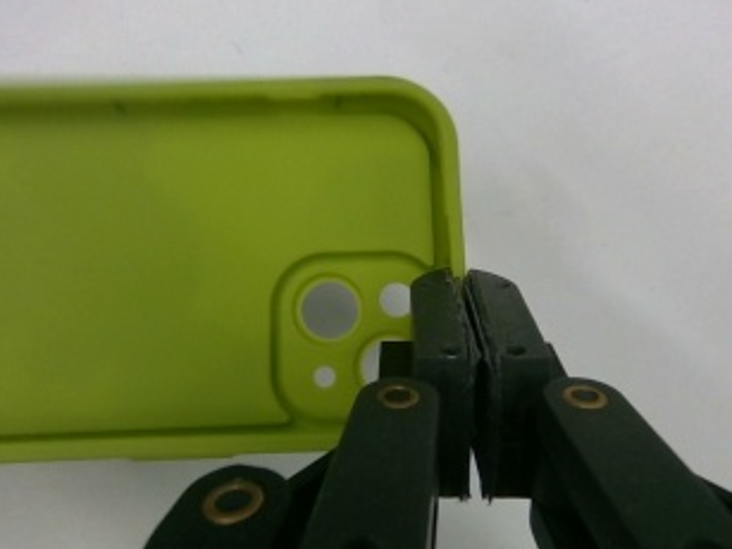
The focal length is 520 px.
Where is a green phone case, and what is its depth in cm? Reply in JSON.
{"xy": [139, 216], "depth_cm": 9.7}
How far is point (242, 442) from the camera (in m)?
0.088
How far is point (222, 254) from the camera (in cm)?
9.6
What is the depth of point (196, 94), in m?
0.093
